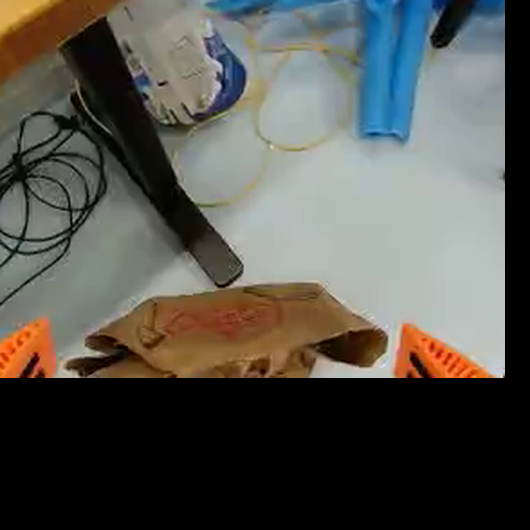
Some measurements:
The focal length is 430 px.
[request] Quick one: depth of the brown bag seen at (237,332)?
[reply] about 58.5 centimetres
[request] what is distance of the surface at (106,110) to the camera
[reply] about 55.6 centimetres
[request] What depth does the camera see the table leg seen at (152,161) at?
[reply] about 68.9 centimetres
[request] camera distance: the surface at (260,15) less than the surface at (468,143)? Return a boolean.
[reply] false
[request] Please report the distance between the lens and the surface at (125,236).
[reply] about 90.1 centimetres
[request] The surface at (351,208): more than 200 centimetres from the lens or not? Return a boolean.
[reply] false
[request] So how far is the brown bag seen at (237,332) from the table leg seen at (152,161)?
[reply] about 29.9 centimetres
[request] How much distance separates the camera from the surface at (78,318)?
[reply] about 82.5 centimetres
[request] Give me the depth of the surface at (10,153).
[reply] about 99.5 centimetres
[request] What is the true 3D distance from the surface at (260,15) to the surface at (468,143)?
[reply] about 58.4 centimetres
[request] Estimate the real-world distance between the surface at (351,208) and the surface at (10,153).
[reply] about 78.4 centimetres
